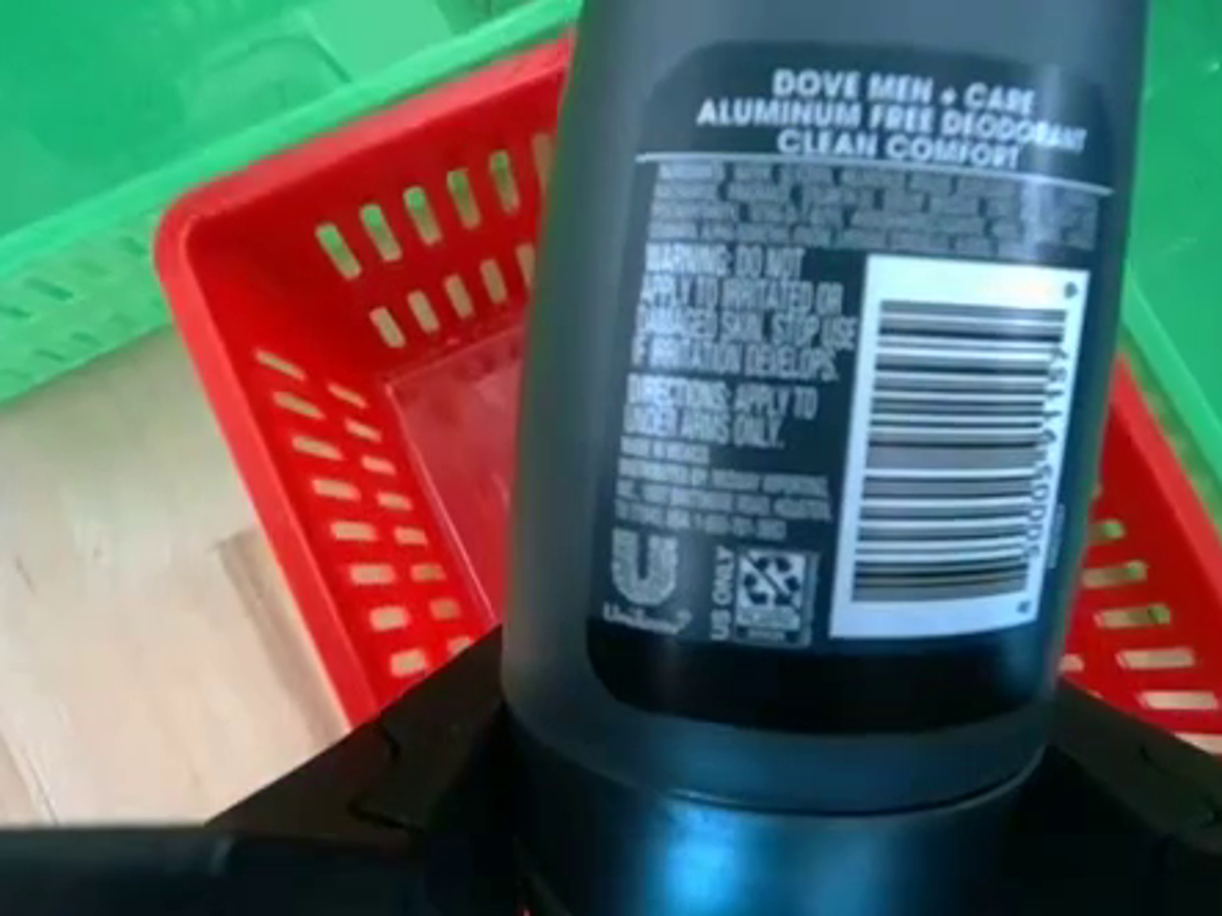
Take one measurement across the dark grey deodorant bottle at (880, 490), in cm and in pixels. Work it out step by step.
Real size ≈ 4.2 cm
Endpoints: (520, 455), (1089, 511)
Size in pixels = √((1089 - 520)² + (511 - 455)²) = 572 px
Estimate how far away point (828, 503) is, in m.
0.058
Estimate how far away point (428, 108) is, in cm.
12.3
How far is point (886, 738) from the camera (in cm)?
6.2
